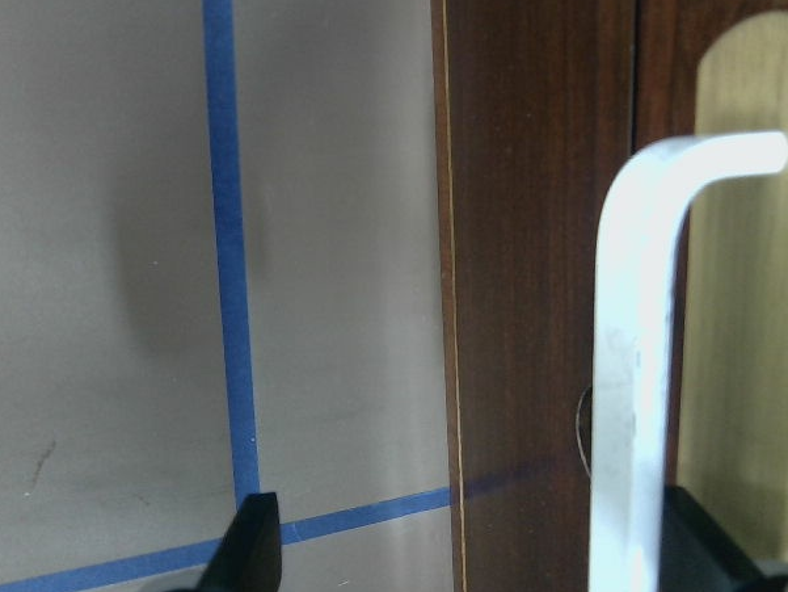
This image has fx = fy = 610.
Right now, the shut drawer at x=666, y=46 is 12.2 cm from the gripper tips.
